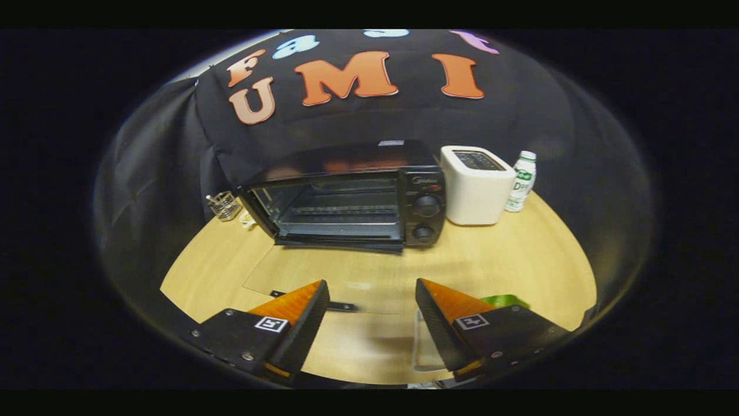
Question: is there a wooden table here
Answer yes or no.
Answer: Yes

Question: Compare the depth of the spot at <338, 235> and the spot at <320, 343>; which is closer to the camera?
Answer: The spot at <320, 343>

Question: Is the camera more than 22 inches away from the spot at <325, 166>? Answer yes or no.
Answer: No

